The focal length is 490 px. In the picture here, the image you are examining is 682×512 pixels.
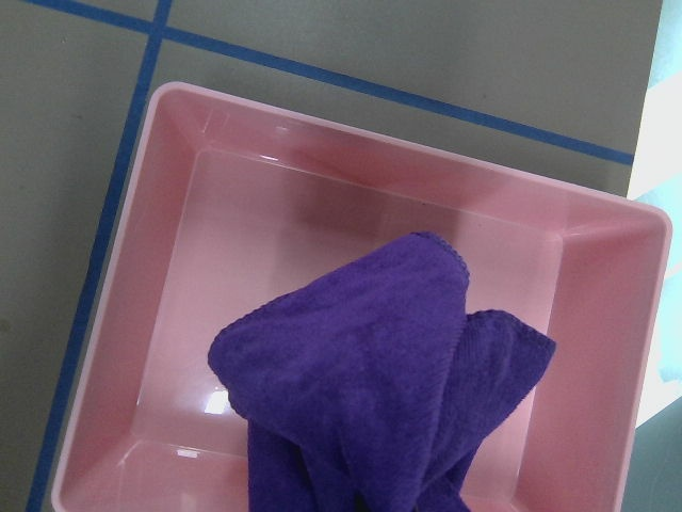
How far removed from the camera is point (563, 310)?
0.39 m

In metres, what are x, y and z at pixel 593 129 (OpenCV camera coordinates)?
(0.211, -0.105, 0.415)

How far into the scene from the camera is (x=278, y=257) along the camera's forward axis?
37.5cm

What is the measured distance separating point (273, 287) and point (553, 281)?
228 millimetres

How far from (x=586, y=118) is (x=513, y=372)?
31.6cm

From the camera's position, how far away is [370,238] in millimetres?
385

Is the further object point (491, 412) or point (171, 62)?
point (171, 62)

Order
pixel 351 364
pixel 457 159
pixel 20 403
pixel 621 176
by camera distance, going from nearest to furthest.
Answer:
1. pixel 351 364
2. pixel 457 159
3. pixel 20 403
4. pixel 621 176

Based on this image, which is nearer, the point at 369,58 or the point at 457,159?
the point at 457,159

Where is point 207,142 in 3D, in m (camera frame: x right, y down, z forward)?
(-0.098, -0.082, 0.359)

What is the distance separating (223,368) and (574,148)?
1.154 feet

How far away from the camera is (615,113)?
16.48 inches

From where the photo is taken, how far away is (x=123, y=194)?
0.36 metres

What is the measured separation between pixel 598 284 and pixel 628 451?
0.12m

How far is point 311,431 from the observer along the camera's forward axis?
0.543 feet

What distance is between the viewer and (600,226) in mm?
358

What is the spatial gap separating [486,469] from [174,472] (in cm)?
23.8

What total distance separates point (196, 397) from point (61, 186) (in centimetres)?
18.4

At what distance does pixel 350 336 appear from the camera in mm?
182

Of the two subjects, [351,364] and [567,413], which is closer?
[351,364]

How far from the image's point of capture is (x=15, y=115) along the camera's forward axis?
0.36 m

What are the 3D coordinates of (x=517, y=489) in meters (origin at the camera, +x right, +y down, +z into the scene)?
(0.140, 0.188, 0.394)

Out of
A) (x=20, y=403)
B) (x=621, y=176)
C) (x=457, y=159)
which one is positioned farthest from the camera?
(x=621, y=176)
